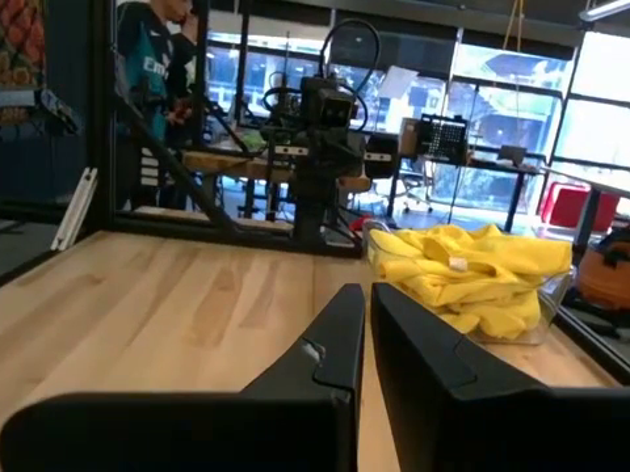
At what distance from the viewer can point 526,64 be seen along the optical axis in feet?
14.571

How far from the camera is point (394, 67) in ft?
14.781

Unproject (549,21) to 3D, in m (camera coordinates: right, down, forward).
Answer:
(2.472, -2.262, 4.331)

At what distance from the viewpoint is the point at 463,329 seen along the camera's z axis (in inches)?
20.03

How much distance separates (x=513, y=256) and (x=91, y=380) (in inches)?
18.36

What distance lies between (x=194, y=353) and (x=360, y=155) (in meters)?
0.316

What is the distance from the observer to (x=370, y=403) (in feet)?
1.264

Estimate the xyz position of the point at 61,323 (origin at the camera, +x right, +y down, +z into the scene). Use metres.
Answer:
(-0.263, 0.091, 0.456)

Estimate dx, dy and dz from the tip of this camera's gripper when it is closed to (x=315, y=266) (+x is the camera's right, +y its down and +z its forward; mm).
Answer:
(-14, 33, 600)

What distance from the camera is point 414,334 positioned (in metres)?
0.076

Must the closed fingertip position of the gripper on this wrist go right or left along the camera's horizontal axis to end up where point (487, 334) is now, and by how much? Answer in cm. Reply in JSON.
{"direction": "right", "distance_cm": 20.1}

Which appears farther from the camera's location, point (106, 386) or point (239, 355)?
point (239, 355)

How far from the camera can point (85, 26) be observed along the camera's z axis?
2.108ft

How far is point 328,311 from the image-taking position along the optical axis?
0.084 meters

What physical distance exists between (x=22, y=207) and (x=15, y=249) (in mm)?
178

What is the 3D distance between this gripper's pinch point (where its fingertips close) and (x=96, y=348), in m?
0.397

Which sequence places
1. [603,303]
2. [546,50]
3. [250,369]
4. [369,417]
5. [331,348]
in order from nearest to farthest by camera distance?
[331,348]
[369,417]
[250,369]
[603,303]
[546,50]

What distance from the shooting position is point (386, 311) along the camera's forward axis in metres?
0.089

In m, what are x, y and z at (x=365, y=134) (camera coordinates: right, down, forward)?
(0.073, -0.146, 0.610)

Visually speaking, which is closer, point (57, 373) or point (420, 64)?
point (57, 373)

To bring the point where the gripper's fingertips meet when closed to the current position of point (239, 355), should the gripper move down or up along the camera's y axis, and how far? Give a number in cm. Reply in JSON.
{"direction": "down", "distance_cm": 10.3}

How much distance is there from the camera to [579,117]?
178.74 inches

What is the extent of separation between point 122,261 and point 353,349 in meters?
0.630

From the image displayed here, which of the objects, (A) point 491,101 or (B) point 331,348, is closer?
(B) point 331,348

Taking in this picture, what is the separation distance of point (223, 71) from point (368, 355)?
420.5 centimetres

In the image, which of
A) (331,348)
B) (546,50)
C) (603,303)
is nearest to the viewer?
(331,348)

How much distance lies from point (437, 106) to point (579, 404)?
16.272 feet
